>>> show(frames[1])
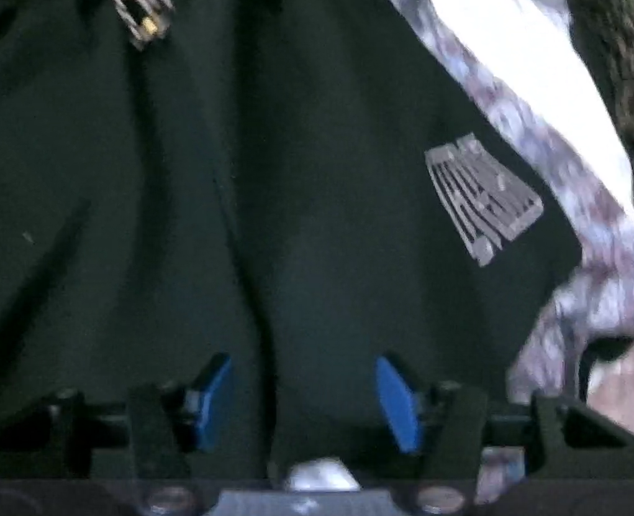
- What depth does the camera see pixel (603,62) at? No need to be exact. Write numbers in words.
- Thirty-eight centimetres.
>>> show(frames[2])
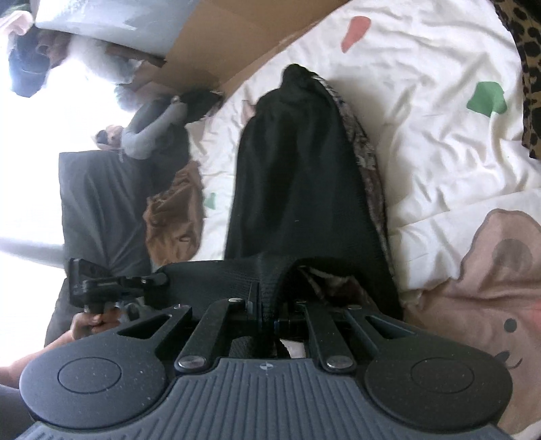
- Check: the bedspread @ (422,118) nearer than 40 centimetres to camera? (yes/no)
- Yes.
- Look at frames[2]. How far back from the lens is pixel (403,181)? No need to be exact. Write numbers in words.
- Twenty-one centimetres.
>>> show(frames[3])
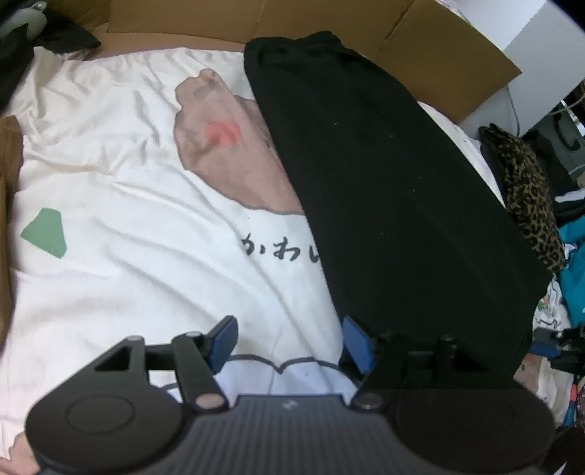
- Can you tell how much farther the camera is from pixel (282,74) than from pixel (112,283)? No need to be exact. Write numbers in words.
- Eleven centimetres.
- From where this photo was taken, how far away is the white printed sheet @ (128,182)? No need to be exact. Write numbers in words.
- Nineteen centimetres.
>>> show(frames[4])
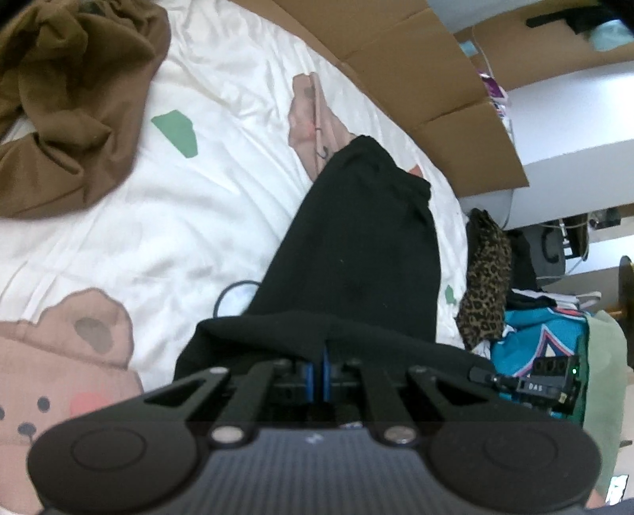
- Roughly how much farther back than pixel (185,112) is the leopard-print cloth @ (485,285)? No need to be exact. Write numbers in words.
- Thirty-three centimetres.
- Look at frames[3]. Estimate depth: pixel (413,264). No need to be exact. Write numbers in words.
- Twenty-four centimetres.
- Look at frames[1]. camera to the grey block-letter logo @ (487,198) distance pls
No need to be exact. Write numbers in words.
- Thirty-two centimetres.
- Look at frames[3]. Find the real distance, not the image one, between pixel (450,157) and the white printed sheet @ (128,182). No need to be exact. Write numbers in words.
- Forty centimetres.
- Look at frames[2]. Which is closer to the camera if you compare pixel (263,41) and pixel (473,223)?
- Pixel (473,223).
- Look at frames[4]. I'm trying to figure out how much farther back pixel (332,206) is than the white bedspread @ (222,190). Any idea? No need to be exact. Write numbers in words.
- Eight centimetres.
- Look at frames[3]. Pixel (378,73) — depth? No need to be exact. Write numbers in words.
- Thirty-two centimetres.
